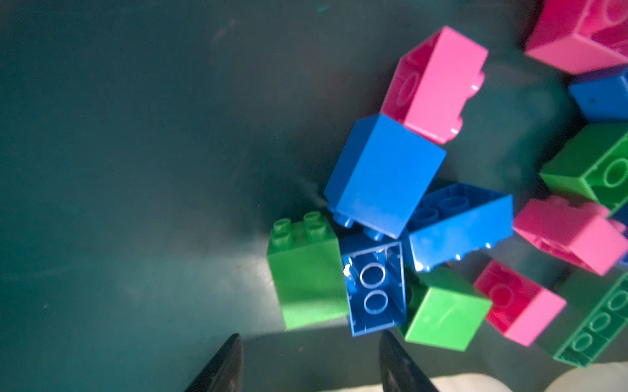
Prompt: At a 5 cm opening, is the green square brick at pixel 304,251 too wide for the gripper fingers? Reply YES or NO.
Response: NO

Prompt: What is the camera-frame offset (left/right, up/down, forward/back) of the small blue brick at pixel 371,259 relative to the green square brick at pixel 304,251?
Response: Right: 3.3 cm; down: 0.7 cm; forward: 1.5 cm

